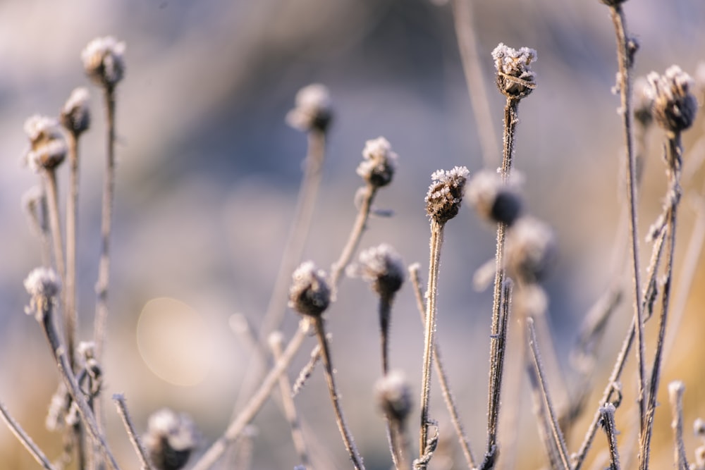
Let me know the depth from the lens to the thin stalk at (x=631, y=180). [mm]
193 mm.
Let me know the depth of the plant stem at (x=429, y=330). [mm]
205 mm.
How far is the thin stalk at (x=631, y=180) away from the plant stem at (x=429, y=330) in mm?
51 mm.
